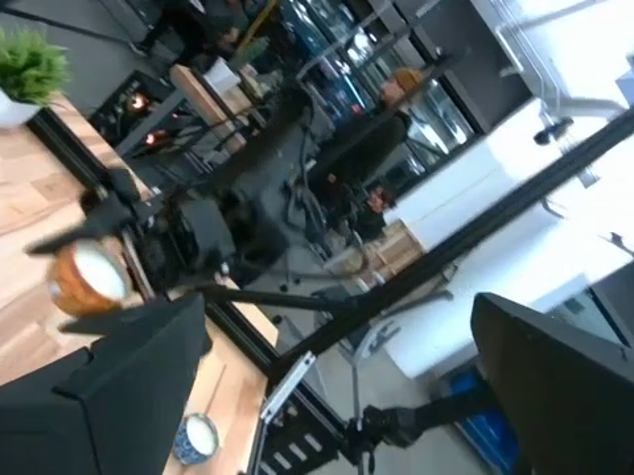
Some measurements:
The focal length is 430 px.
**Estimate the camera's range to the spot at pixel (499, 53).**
330.4 cm

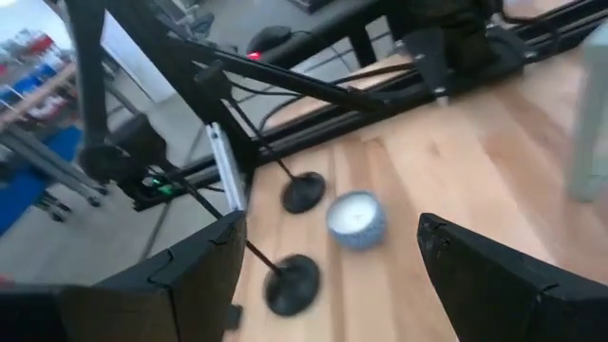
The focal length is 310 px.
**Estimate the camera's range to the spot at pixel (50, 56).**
296.2 cm

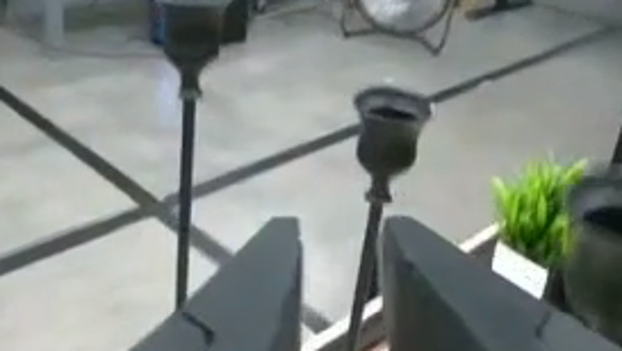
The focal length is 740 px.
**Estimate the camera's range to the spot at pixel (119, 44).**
361.2 cm

